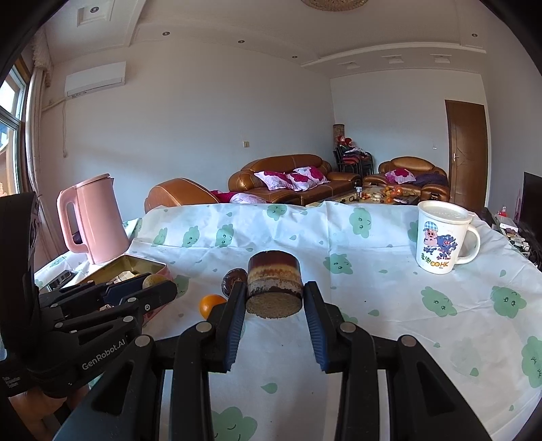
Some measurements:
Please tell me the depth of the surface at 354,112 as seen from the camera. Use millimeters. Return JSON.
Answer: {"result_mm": 3710}
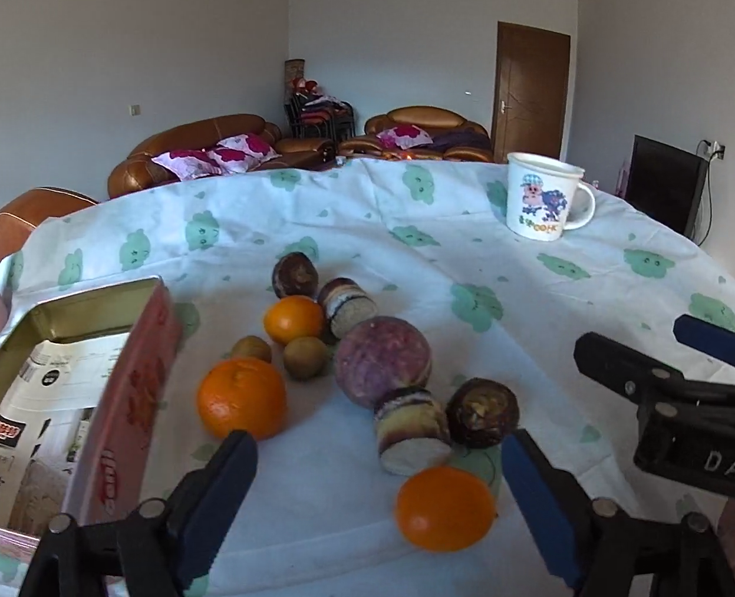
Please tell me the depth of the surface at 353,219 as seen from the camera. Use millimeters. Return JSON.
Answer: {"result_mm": 435}
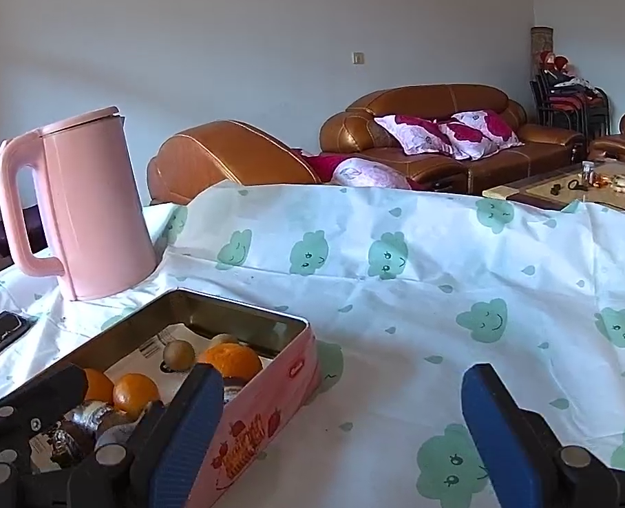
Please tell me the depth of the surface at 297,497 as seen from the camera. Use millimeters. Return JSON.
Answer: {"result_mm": 203}
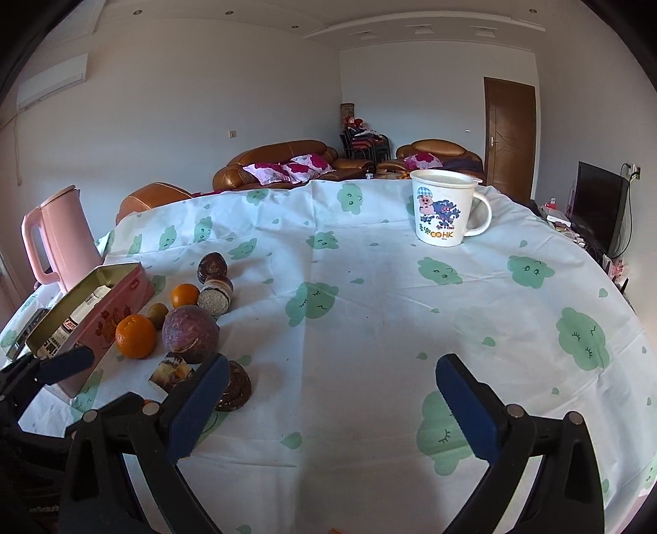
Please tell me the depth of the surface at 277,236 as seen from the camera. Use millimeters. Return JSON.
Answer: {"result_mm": 378}
